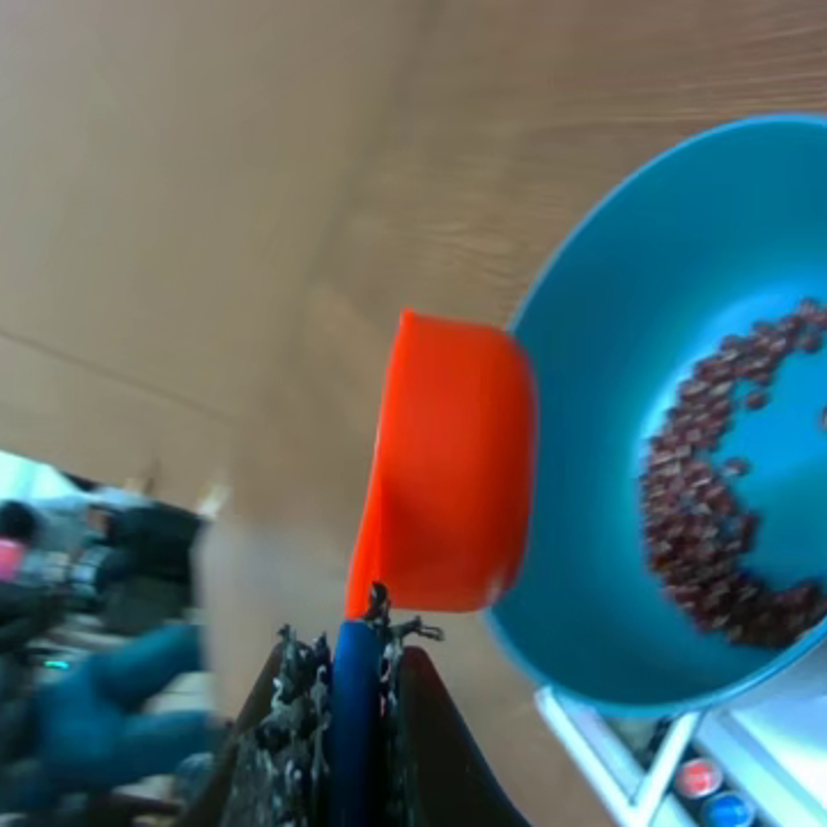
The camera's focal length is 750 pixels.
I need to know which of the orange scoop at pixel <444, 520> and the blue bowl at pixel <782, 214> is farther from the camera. The blue bowl.
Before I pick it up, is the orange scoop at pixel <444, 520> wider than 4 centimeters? No.
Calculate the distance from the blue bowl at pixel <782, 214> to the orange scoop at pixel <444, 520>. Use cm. 17.3 centimeters.
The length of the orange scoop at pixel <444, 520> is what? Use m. 0.054 meters.
